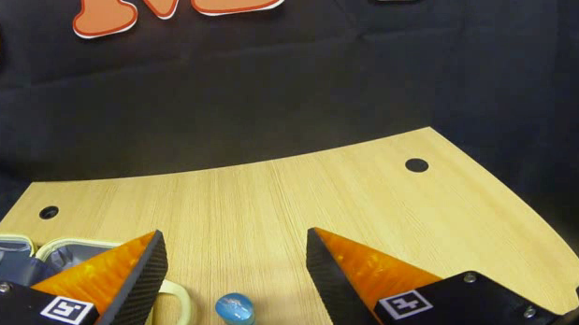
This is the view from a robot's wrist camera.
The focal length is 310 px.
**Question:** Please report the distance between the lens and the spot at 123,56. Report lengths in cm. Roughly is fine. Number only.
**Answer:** 41

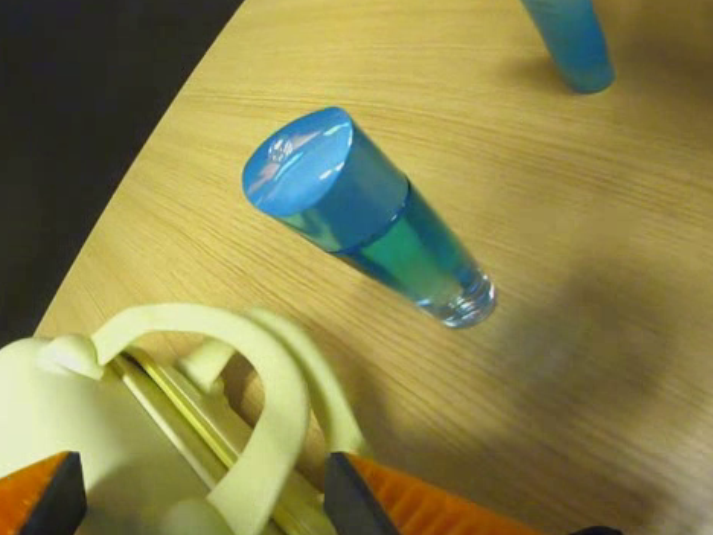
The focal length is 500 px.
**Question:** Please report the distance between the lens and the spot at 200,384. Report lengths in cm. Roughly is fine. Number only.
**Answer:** 23

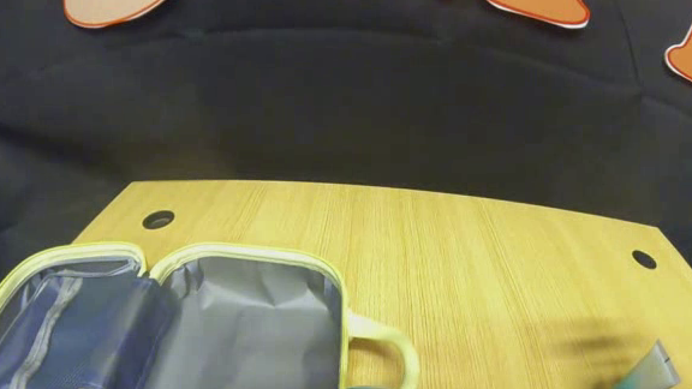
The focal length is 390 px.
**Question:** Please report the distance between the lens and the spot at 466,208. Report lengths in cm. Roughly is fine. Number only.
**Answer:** 69

